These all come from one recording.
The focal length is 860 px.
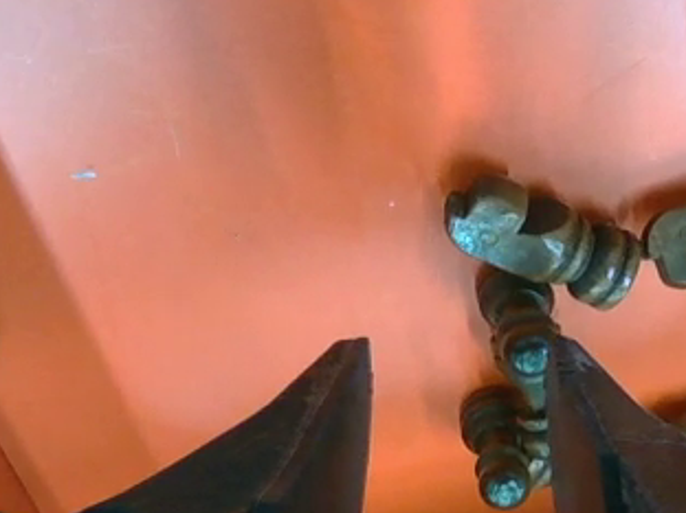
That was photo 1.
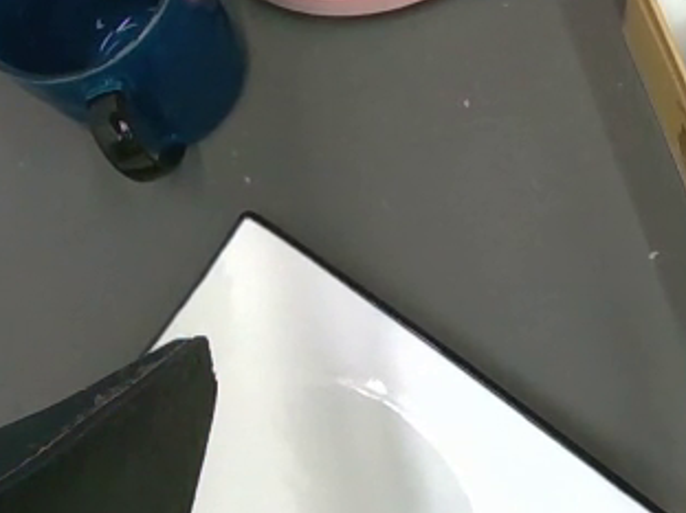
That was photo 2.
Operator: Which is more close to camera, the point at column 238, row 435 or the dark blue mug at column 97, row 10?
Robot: Between the point at column 238, row 435 and the dark blue mug at column 97, row 10, the one more in the foreground is the point at column 238, row 435.
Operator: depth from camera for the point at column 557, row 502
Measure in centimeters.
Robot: In this image, the depth of the point at column 557, row 502 is roughly 30.4 cm.
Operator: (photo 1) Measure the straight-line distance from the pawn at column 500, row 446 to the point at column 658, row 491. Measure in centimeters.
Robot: The estimated distance from the point at column 658, row 491 to the pawn at column 500, row 446 is 10.1 cm.
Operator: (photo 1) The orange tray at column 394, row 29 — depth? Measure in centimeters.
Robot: From where the picture was taken, the orange tray at column 394, row 29 is about 15.5 cm away.
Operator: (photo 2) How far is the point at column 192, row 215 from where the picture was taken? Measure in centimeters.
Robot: The camera depth at the point at column 192, row 215 is 40.0 cm.
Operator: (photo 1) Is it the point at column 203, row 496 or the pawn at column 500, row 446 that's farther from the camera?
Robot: For the point at column 203, row 496 versus the pawn at column 500, row 446, the deeper object is the pawn at column 500, row 446.
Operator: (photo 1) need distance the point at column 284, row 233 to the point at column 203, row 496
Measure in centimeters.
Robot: The vector from the point at column 284, row 233 to the point at column 203, row 496 has a length of 9.6 cm.
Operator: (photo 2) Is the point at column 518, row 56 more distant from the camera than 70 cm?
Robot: Nope.
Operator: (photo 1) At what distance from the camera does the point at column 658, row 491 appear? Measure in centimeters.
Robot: The z-distance from the camera to the point at column 658, row 491 is 7.8 cm.
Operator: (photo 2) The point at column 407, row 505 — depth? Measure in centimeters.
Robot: The estimated depth of the point at column 407, row 505 from the camera is 32.4 cm.
